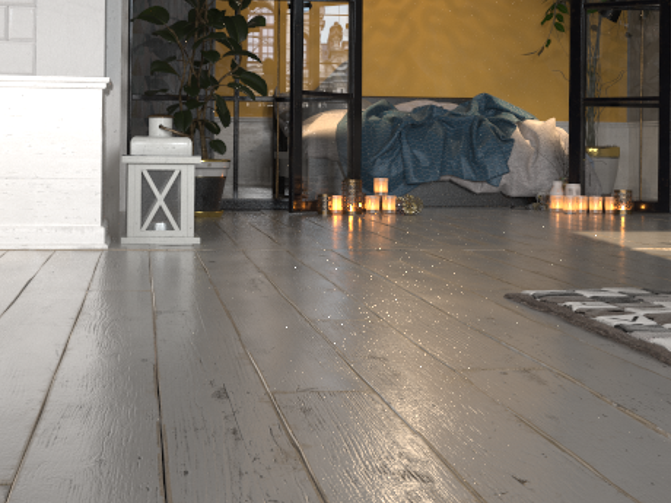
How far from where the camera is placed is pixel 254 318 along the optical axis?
2.73 metres

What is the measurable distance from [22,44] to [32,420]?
292 centimetres

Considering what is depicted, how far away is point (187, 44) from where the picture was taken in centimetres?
723

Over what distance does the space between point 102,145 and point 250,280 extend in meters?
1.34

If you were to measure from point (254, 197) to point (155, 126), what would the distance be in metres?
2.60

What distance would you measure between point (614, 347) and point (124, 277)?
1.59m

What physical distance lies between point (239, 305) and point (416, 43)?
24.3ft

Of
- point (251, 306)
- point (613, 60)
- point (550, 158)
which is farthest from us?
point (550, 158)

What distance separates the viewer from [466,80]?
10.2 metres

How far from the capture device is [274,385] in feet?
6.41

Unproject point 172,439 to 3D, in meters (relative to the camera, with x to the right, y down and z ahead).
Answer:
(-0.20, 0.23, 1.60)

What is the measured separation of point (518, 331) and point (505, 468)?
1.08 metres

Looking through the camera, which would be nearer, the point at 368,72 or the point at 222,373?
the point at 222,373

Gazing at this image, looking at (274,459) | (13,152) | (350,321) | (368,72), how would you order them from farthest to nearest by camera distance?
(368,72)
(13,152)
(350,321)
(274,459)

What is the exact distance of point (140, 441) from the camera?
1585 millimetres

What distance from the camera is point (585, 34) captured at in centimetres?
751

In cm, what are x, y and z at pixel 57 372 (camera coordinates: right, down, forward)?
(-44, 19, 205)

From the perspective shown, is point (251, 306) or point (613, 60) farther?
point (613, 60)

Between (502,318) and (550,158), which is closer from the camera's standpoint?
(502,318)

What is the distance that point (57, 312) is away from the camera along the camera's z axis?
2.77 metres

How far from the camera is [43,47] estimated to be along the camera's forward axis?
4.39 m

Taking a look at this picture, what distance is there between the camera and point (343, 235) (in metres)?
5.35

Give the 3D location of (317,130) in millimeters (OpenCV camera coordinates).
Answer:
(-100, -667, 7077)
